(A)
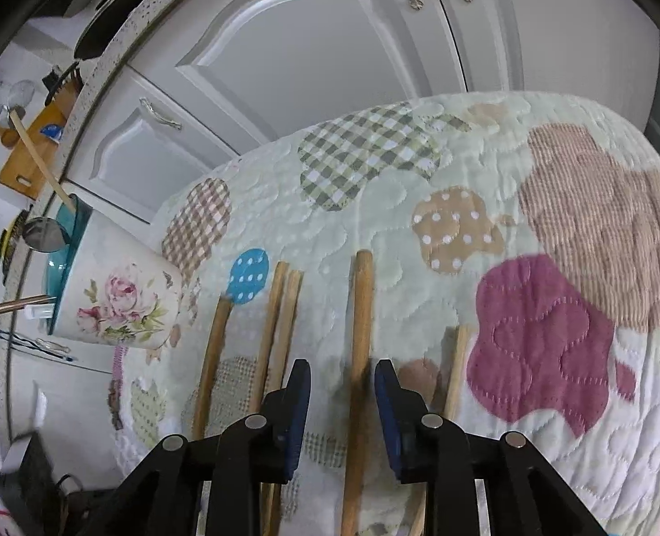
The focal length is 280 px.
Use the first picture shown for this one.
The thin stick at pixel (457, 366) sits 105 mm from the camera.
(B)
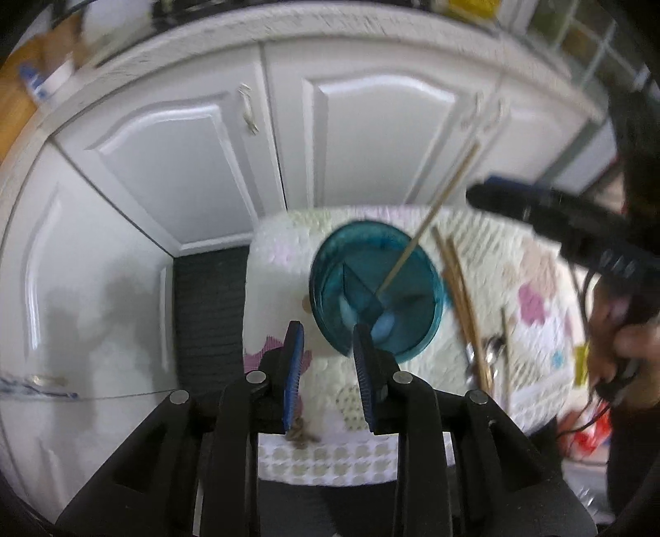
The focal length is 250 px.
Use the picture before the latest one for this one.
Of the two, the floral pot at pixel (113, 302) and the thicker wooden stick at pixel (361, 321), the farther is the floral pot.
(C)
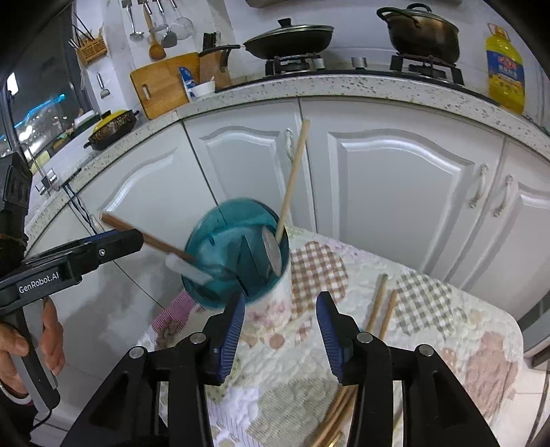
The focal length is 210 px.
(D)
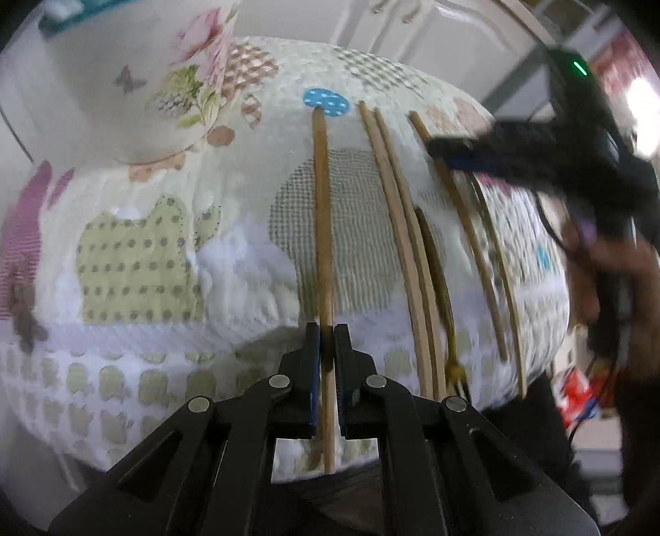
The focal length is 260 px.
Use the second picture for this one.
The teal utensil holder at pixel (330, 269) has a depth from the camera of 229 mm.
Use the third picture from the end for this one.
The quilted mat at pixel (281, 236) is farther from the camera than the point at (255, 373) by 280 mm.
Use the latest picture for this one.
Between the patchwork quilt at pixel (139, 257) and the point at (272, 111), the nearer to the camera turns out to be the patchwork quilt at pixel (139, 257).
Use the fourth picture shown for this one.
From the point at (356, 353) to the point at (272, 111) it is 175 mm.
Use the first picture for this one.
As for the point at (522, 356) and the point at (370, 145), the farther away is the point at (370, 145).
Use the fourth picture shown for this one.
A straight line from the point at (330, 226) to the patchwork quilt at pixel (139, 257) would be 110 mm long.
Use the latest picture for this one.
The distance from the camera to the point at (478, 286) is 171 mm.
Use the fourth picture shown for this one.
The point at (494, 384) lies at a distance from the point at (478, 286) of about 76 mm.
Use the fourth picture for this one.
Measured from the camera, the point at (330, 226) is 149 mm away.
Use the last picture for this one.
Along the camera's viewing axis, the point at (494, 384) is 150 mm out.
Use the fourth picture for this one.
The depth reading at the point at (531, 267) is 206 mm.
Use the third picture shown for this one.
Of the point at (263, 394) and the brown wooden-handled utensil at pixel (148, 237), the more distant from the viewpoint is the point at (263, 394).
